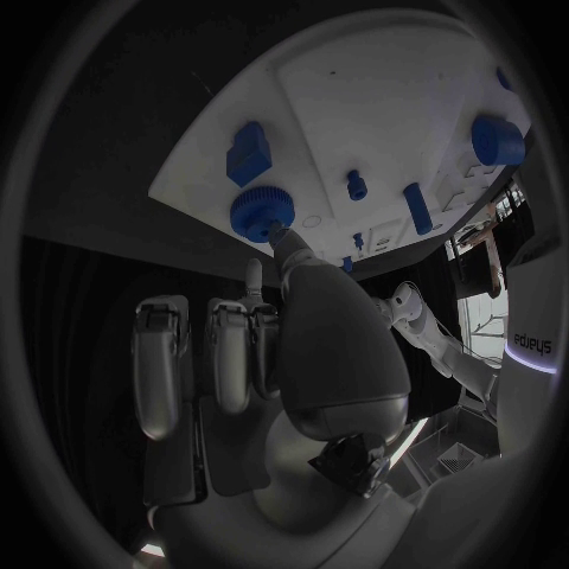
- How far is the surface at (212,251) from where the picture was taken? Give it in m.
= 0.212
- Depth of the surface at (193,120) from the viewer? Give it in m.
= 0.065
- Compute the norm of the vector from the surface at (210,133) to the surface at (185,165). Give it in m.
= 0.027
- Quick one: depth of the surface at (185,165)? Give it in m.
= 0.083
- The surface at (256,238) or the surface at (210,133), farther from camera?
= surface at (256,238)
